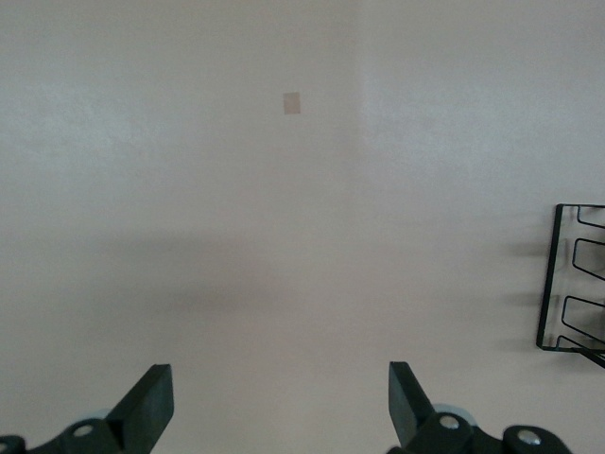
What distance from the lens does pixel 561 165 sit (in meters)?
0.529

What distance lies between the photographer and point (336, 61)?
1.696ft

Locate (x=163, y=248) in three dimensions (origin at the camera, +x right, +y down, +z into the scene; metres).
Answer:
(-0.219, 0.026, 0.561)

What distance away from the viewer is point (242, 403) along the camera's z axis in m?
0.594

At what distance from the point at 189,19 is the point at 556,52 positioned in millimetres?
517

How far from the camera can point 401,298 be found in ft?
1.847

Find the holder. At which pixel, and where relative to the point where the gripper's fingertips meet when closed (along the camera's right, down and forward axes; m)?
(572, 285), offset (0.417, 0.020, 0.389)

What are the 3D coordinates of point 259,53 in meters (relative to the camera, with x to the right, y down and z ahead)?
(-0.065, -0.252, 0.518)

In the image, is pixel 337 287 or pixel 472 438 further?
pixel 337 287

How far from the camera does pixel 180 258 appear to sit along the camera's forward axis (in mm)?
563

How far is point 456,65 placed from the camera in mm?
514

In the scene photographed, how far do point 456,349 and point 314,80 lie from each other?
46.1 cm

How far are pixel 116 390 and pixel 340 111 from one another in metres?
0.568

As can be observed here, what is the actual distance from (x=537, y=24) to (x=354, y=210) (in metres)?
0.359

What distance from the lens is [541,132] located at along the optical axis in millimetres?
524

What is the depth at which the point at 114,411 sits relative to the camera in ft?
0.380

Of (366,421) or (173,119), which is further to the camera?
(366,421)
